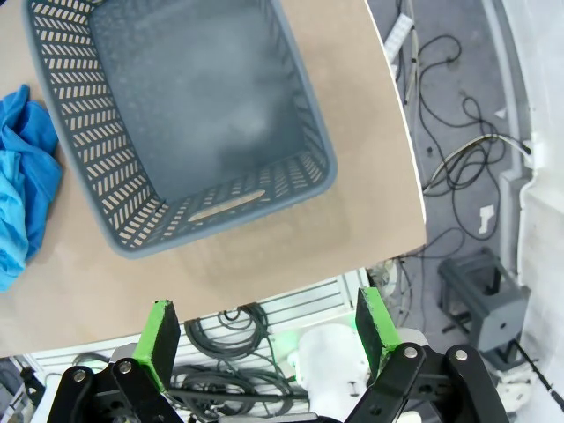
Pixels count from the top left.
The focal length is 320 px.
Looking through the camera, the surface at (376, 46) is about 0.324 meters away.
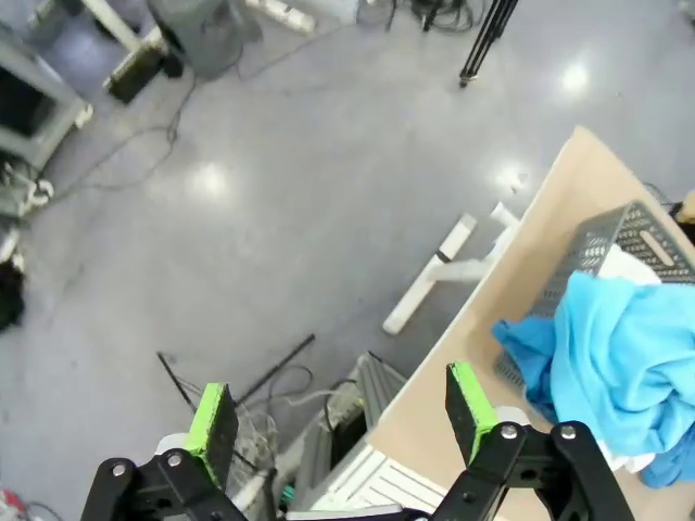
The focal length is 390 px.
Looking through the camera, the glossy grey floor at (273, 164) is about 1.396 meters away.
